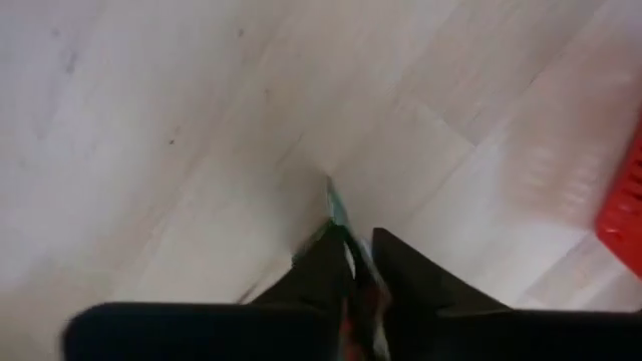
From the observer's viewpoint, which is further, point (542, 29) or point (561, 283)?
point (561, 283)

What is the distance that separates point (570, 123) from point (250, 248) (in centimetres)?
15.9

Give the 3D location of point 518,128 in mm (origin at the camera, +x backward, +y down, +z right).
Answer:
(-146, -26, 88)

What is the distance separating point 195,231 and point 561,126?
0.569 ft

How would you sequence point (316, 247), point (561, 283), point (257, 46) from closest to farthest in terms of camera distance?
point (316, 247) < point (257, 46) < point (561, 283)

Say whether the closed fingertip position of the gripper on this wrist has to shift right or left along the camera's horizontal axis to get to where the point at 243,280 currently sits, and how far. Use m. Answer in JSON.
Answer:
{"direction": "left", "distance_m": 0.049}

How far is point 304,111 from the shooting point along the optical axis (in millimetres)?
128

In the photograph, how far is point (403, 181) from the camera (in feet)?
0.48

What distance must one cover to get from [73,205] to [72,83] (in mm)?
48

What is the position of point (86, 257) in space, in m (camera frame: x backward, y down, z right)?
(-0.139, 0.031, -0.102)

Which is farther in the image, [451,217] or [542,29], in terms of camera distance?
[451,217]

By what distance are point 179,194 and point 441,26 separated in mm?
123

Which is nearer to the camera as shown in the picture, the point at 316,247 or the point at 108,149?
the point at 316,247

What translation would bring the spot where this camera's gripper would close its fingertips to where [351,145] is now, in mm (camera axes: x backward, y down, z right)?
(-27, -36, 2)

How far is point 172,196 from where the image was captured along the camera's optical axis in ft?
0.44

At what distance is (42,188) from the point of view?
12.4 cm

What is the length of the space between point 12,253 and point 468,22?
0.675 ft

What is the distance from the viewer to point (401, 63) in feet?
0.41

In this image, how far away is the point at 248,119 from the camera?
126 millimetres

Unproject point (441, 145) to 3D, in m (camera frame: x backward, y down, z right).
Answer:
(-0.144, -0.018, 0.052)

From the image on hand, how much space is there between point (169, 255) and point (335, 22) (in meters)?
0.12

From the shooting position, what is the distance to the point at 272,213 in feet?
0.47

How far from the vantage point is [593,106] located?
14.8cm

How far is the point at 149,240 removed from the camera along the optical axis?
5.52 inches

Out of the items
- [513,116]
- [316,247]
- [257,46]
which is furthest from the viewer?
[513,116]

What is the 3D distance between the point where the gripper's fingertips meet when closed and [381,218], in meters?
0.05

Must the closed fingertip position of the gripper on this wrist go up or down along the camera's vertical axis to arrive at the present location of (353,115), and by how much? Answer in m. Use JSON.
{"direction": "up", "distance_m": 0.047}
